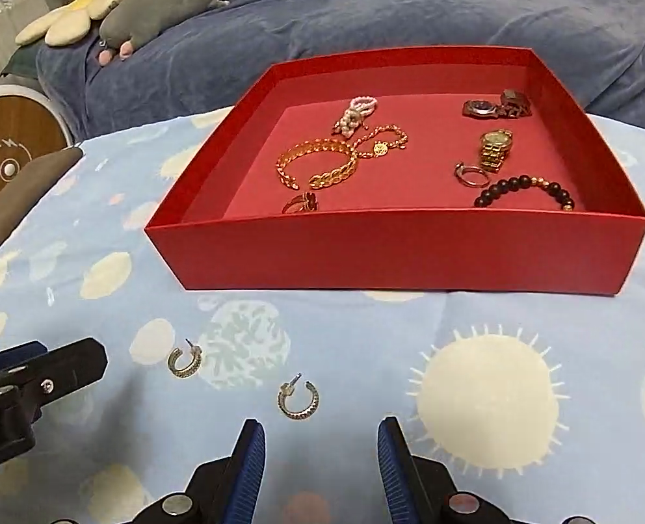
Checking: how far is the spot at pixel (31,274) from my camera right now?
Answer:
29.3 centimeters
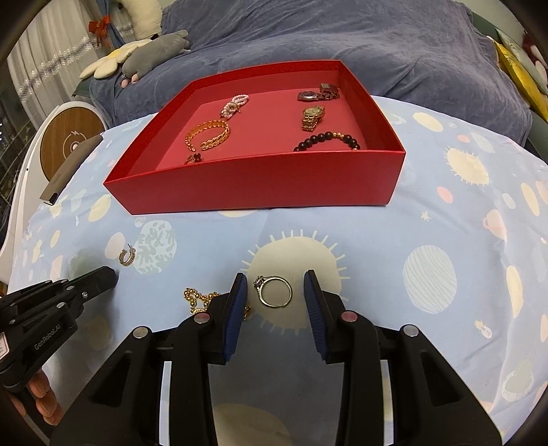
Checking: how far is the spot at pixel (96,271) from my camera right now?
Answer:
12.2 centimeters
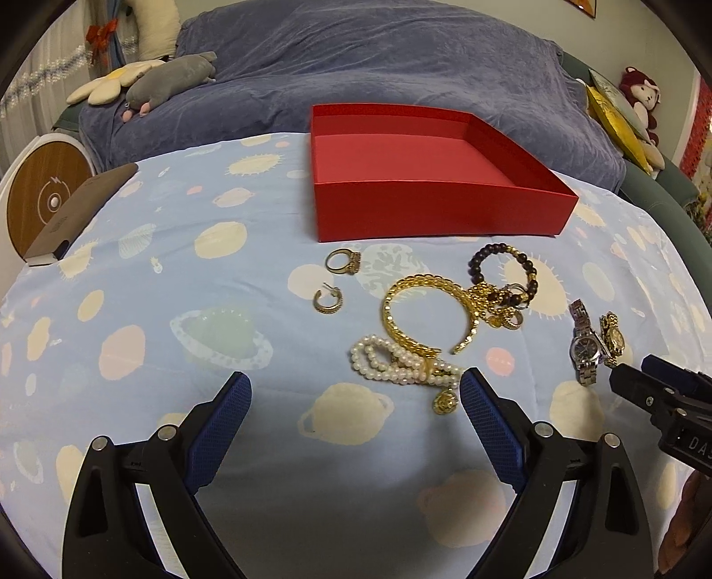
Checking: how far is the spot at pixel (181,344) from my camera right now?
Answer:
14.1 centimeters
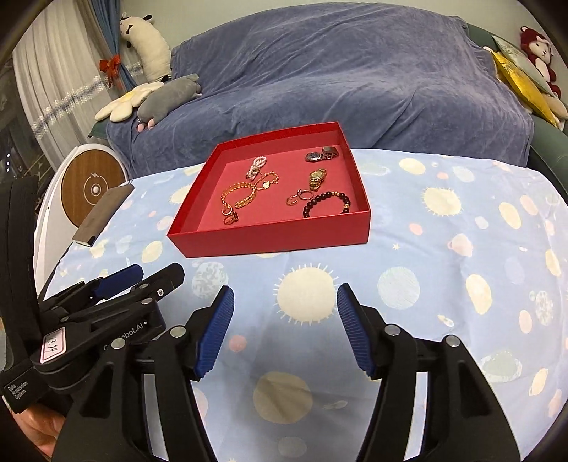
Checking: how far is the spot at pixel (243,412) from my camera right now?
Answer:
14.4 centimeters
